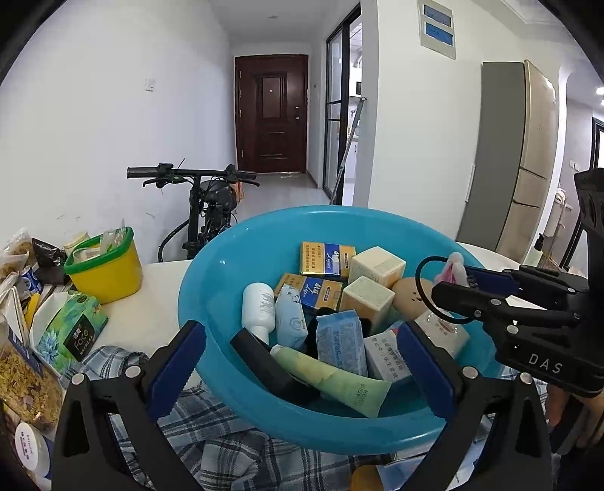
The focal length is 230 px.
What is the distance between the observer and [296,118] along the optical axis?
341.4 cm

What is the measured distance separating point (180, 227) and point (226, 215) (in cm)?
59.1

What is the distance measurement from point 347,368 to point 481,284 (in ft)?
0.433

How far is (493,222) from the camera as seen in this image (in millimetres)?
1285

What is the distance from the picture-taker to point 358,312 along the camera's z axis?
254 millimetres

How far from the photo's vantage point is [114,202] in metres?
0.665

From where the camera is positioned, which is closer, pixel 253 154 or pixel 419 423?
pixel 419 423

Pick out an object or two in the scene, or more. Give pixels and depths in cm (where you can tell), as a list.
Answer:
- bicycle (211, 204): 117.1 cm
- plaid cloth (211, 445): 13.3 cm
- blue plastic basin (211, 272): 23.3 cm
- green tissue pack (68, 328)
- white bottle (258, 306): 25.5 cm
- green tube (332, 377): 17.2 cm

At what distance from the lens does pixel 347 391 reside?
162mm

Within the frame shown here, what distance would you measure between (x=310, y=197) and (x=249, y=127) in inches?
67.76

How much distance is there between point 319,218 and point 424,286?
189 millimetres

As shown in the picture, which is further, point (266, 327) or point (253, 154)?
point (253, 154)

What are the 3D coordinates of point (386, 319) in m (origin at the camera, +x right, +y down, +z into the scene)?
(0.105, 0.079, 0.267)

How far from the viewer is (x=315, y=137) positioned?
3145 millimetres

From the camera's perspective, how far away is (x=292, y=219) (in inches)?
13.78

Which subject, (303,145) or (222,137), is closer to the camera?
(222,137)

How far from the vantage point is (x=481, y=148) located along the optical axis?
1256 mm

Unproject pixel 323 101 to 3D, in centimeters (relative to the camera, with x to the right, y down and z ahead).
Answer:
(28.9, -203.7, 258.9)
